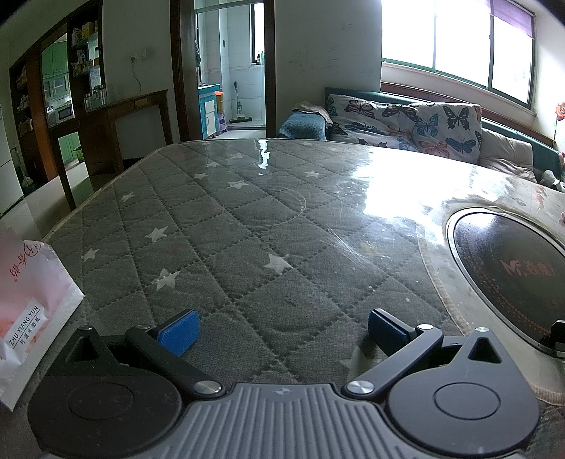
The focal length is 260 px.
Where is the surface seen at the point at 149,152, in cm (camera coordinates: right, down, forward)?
(-126.1, -91.6, 210.6)

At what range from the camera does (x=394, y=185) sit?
0.329 m

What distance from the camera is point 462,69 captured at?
172.8 centimetres

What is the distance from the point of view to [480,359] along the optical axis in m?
0.077

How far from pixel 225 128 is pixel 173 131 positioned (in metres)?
1.561

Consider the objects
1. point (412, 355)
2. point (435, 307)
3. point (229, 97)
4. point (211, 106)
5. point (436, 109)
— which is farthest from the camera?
point (229, 97)

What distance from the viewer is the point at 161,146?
2069mm

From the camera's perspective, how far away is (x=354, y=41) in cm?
140.1

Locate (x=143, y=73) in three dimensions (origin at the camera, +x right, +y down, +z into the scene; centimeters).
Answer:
(-125.3, -157.1, 168.7)

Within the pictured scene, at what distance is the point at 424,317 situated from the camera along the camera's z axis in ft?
0.523

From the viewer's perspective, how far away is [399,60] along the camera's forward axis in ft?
6.120

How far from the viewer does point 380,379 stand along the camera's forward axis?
0.068m

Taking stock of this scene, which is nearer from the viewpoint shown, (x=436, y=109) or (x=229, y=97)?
(x=436, y=109)

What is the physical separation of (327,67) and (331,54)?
0.115m

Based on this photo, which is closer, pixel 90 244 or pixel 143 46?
pixel 90 244

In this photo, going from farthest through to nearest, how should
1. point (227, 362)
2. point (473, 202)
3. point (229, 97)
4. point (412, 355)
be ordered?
1. point (229, 97)
2. point (473, 202)
3. point (227, 362)
4. point (412, 355)

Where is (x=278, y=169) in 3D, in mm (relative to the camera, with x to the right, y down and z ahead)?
(-8, -115, 364)

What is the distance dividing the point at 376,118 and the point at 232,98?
3057 millimetres

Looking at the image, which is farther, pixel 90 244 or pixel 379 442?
pixel 90 244

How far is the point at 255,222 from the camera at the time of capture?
25.2 centimetres

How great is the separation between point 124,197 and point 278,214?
0.727 ft

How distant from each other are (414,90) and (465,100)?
75.2cm

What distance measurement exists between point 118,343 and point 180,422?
57mm
